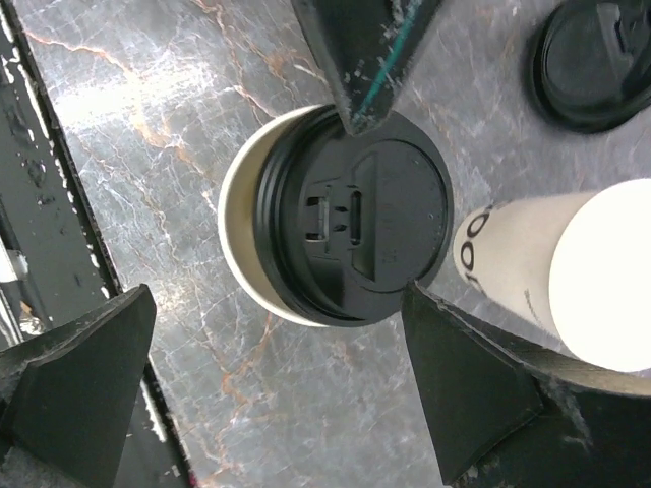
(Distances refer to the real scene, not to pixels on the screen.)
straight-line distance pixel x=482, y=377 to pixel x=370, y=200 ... 0.090 m
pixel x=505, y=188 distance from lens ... 0.318 m
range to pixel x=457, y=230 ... 0.313 m
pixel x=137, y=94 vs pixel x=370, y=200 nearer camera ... pixel x=370, y=200
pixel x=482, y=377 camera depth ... 0.094 m
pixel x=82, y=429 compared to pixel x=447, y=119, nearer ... pixel x=82, y=429
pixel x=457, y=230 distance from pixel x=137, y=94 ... 0.226 m
